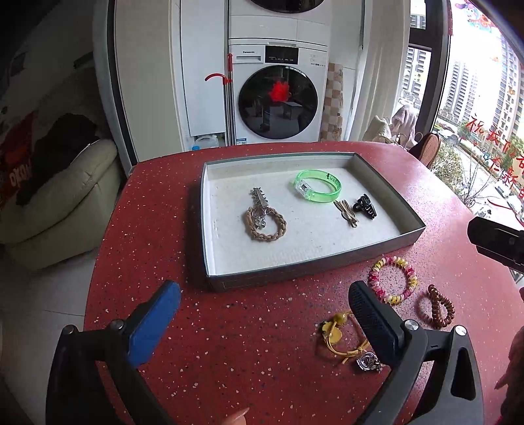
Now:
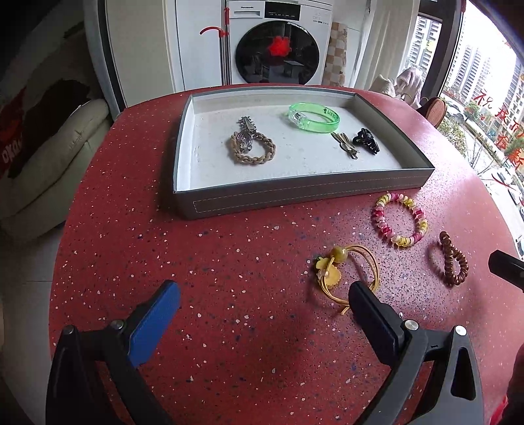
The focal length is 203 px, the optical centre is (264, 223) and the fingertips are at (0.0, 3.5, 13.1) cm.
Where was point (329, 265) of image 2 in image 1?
[333, 327]
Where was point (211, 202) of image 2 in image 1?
[236, 281]
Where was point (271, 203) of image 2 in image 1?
[285, 278]
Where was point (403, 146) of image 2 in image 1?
[398, 207]
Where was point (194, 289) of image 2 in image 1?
[226, 350]
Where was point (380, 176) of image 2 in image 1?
[376, 247]
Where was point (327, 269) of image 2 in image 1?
[331, 331]
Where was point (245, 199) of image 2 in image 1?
[264, 277]
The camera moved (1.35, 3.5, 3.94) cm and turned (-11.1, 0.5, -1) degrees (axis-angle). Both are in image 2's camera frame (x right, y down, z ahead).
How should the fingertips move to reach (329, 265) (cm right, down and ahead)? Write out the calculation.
Same point in image 1: (333, 327)
Lens distortion: too large to triangulate
Estimated depth: about 14.0 cm
Right of the camera: about 4.8 cm
Down from the camera: about 3.0 cm
From the fingertips = (right, down, depth) - fingertips = (4.8, 3.0, 14.0) - (0.0, 3.5, 13.1) = (4.8, -0.5, 0.9) cm
Is that point where the fingertips would close? maybe
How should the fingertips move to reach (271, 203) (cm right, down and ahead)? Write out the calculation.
Same point in image 1: (285, 278)
Lens distortion: too large to triangulate
Estimated depth: about 17.2 cm
Right of the camera = (x - centre x) * depth / focal length = (271 - 264) * 17.2 / 203 = 0.6 cm
Down from the camera = (y - centre y) * depth / focal length = (203 - 223) * 17.2 / 203 = -1.7 cm
From the fingertips = (right, down, depth) - fingertips = (0.6, -1.7, 17.2) - (0.0, 3.5, 13.1) = (0.6, -5.2, 4.1) cm
Is that point where the fingertips would close? no
